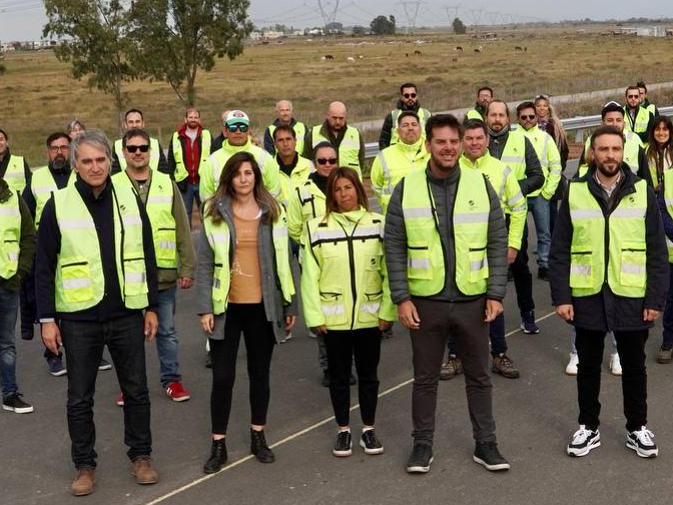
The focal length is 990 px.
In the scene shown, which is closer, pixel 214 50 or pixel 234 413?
pixel 234 413

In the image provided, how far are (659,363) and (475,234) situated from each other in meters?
3.05

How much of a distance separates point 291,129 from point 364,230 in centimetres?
269

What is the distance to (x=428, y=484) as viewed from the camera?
19.4 feet

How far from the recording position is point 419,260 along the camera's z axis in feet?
19.5

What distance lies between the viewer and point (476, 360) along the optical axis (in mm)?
6024

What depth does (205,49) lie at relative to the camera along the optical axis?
37324mm

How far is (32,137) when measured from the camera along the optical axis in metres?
40.9

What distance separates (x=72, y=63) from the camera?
3592 centimetres

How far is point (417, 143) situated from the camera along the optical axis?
8317 mm

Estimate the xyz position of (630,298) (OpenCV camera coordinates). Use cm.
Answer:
(182, 28, 602)

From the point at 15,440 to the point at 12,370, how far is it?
85 centimetres

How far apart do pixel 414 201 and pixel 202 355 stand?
3.84 meters

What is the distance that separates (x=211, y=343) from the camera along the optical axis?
6.45 meters

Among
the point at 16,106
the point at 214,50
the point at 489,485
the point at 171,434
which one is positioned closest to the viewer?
the point at 489,485

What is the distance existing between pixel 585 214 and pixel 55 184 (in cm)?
472

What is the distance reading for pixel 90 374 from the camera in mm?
6180

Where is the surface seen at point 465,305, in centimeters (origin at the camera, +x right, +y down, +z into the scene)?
(78, 32, 598)

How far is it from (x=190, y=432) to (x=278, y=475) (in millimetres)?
1132

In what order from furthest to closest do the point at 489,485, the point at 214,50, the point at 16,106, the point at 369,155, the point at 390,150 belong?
the point at 16,106 → the point at 214,50 → the point at 369,155 → the point at 390,150 → the point at 489,485

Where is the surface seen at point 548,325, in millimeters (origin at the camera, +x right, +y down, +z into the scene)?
(2051, 704, 9467)

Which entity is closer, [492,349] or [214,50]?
[492,349]

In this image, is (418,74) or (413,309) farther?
(418,74)
